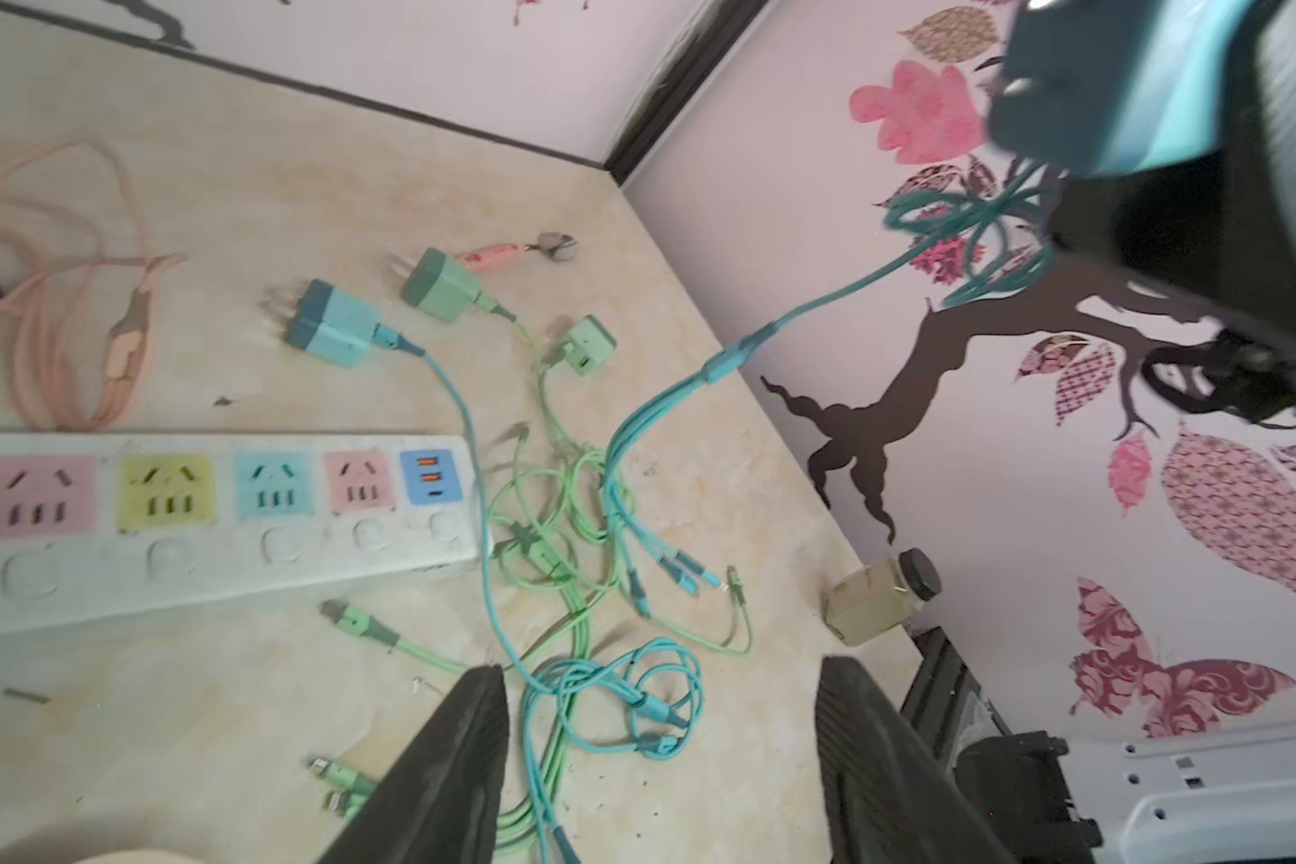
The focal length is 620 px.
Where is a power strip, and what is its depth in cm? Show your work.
Pixel: (102, 524)
Edge pixels: (95, 434), (123, 614)
Apparent size = √((123 - 95)² + (614 - 434)²) = 182 px
Actual size ≈ 7.6 cm
Depth = focal length · actual size / apparent size = 620 · 7.6 / 182 = 25.9 cm
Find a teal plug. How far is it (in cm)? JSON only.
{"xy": [440, 289], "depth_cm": 47.3}
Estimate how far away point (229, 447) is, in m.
0.304
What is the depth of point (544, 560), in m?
0.418
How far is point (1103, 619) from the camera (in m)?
0.680
